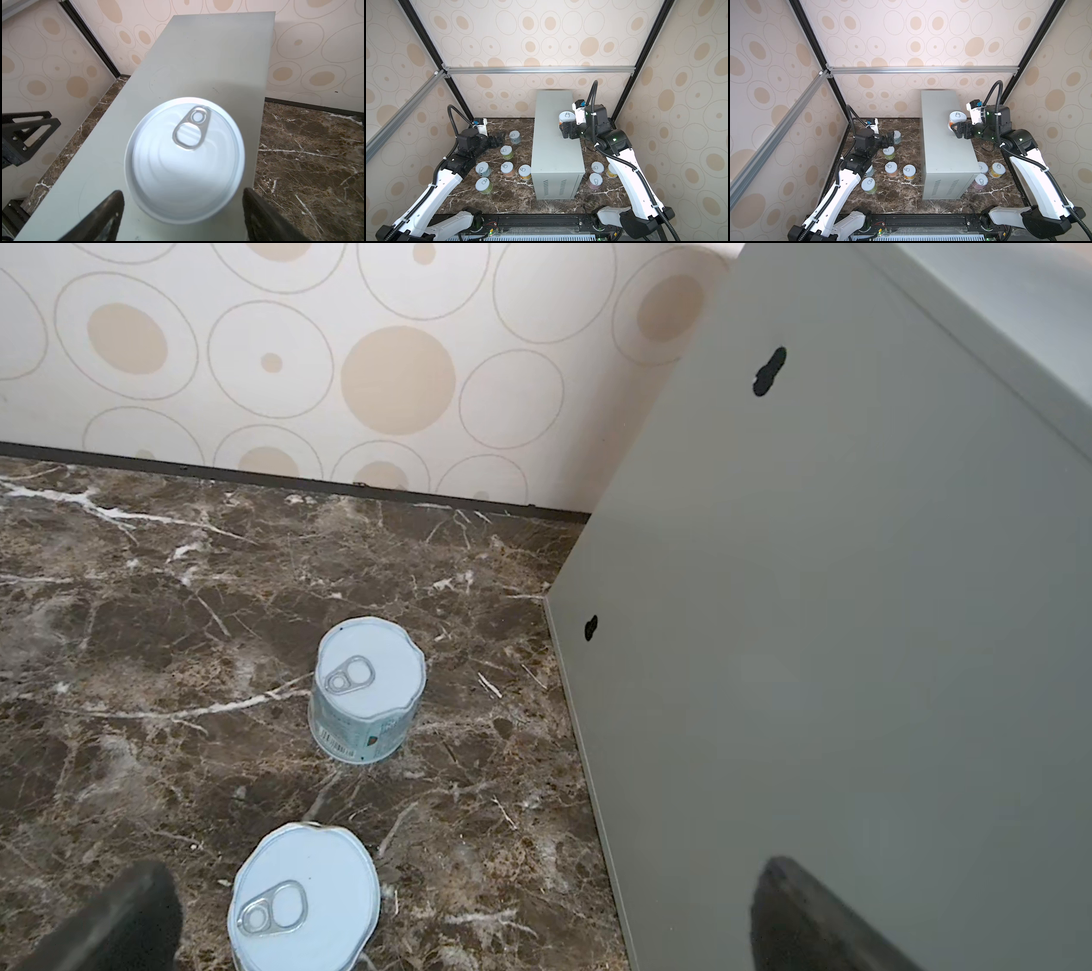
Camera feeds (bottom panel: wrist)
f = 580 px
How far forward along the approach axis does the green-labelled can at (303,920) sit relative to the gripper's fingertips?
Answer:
I'd say 4.9 inches.
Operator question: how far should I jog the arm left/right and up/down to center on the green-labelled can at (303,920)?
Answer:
Shift it 3.0 inches left and 7.5 inches down.
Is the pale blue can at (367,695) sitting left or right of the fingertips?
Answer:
Should be left.
